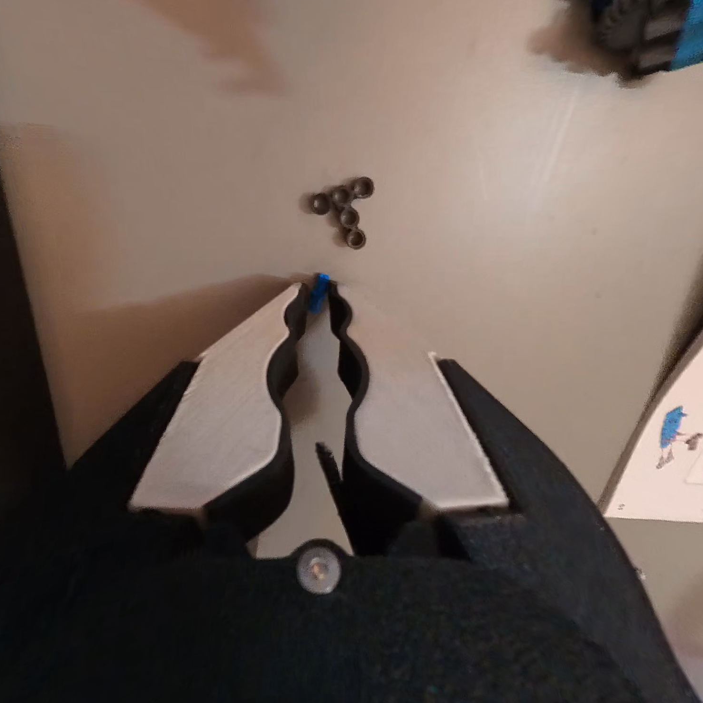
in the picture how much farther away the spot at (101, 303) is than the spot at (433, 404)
Approx. 60 mm.
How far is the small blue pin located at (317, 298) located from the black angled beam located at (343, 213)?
Approx. 35 mm.
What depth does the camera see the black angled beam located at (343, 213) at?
Approx. 135 mm.
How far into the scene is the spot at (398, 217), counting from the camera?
Approx. 144 mm.
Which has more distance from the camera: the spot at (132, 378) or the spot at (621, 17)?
The spot at (132, 378).
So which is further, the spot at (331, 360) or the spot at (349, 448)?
The spot at (331, 360).
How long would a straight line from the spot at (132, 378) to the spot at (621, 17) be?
Approx. 211 mm.
